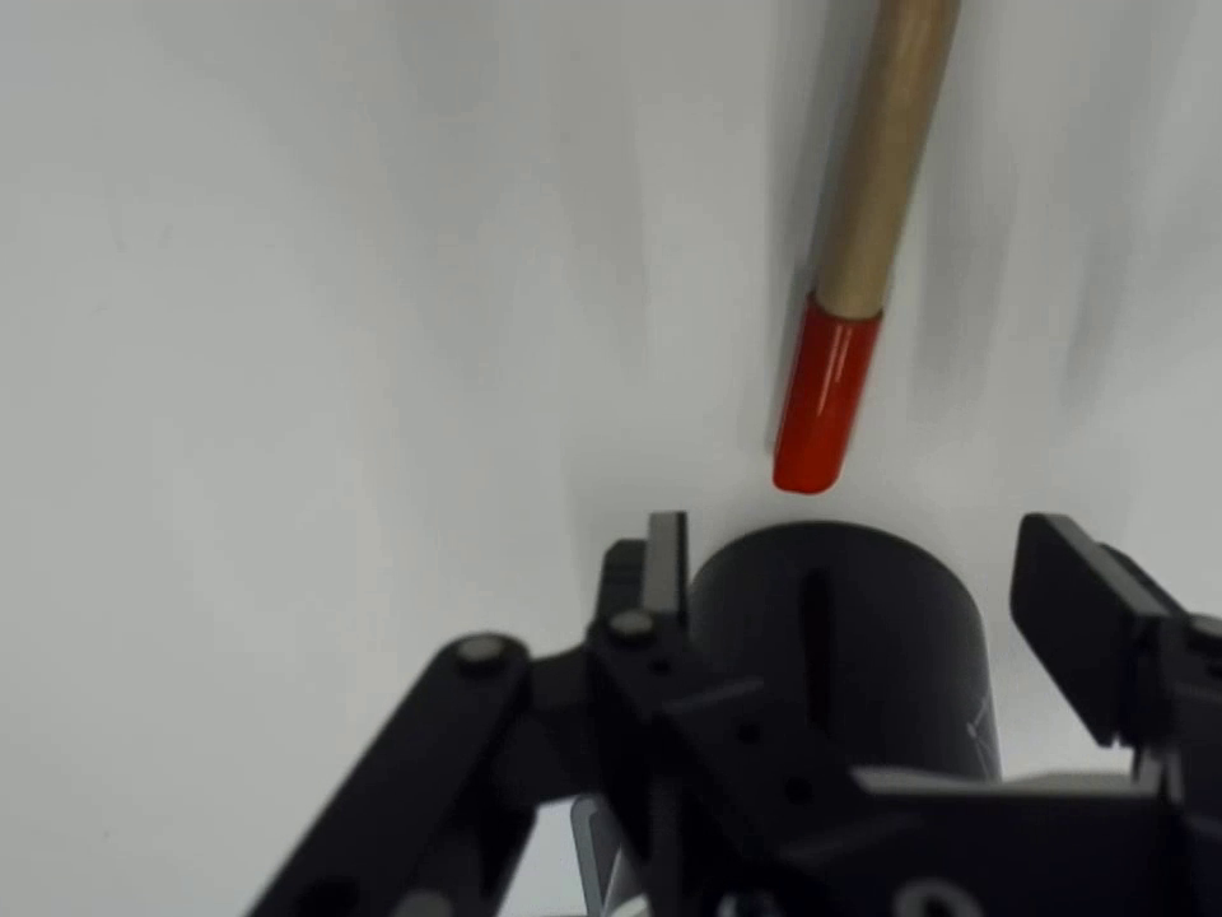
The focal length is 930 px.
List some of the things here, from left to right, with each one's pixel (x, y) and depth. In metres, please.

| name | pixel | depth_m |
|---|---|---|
| black cylinder | [880, 645] | 0.209 |
| wooden stick with red tip | [912, 40] | 0.164 |

